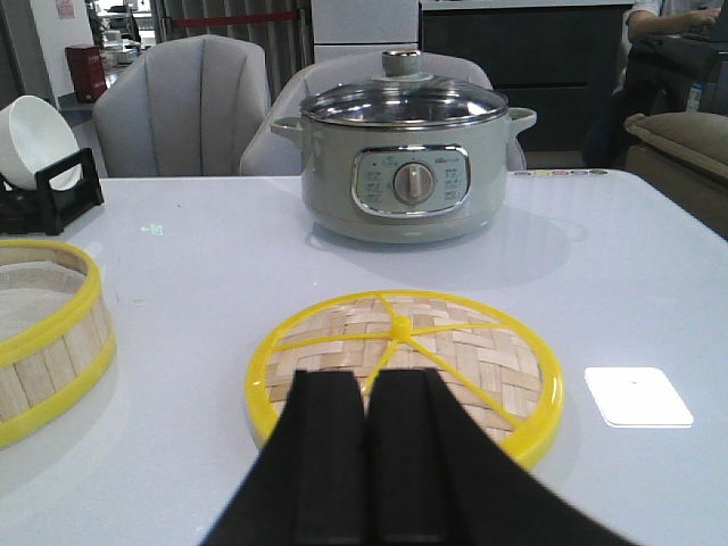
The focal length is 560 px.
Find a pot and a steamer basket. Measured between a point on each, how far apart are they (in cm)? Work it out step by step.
Pot: at (403, 147), depth ≈ 55.1 cm
Steamer basket: at (57, 358), depth ≈ 38.4 cm
Difference in the image plane ≈ 30.6 cm
Depth difference = 55.1 - 38.4 = 16.7 cm
Total distance = sqrt(difference in the image plane^2 + depth difference^2) = sqrt(30.6^2 + 16.7^2) = 34.9 cm
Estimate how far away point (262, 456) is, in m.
0.087
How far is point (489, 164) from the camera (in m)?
0.593
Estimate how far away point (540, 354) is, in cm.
40.3
